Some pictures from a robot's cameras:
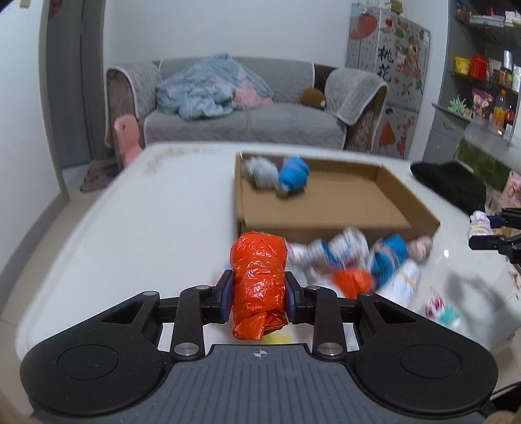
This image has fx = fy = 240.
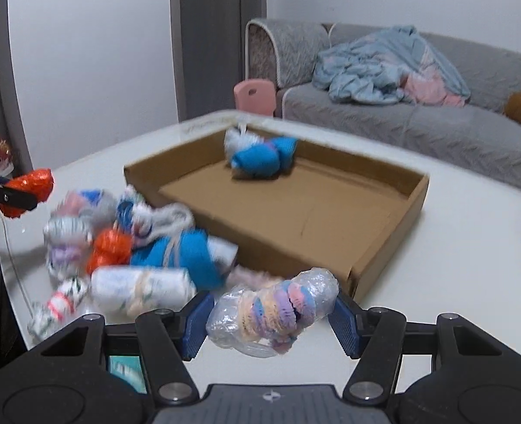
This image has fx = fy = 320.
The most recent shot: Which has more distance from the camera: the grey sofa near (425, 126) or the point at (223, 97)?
The point at (223, 97).
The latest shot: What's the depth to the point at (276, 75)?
143.4 centimetres.
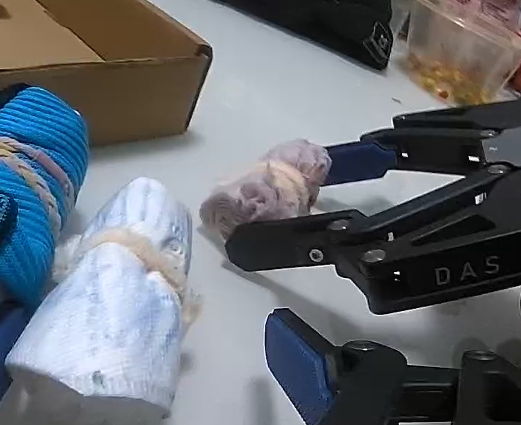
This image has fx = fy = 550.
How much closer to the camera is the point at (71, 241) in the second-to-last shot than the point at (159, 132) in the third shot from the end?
91.1 centimetres.
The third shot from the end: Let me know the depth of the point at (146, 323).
7.1 centimetres.
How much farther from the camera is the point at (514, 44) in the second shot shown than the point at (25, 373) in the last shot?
100.9 centimetres.
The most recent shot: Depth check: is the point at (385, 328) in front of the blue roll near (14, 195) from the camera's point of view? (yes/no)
No.
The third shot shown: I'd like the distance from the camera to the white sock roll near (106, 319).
12.6 centimetres.
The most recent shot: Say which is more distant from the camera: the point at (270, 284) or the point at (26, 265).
The point at (270, 284).
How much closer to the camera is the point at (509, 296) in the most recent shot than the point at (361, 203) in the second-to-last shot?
11.7 centimetres.
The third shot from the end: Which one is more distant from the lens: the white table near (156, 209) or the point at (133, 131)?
The point at (133, 131).
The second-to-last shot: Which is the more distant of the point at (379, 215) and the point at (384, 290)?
The point at (379, 215).
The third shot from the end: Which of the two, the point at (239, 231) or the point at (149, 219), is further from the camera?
The point at (149, 219).
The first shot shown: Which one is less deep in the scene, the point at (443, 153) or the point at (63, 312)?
The point at (63, 312).
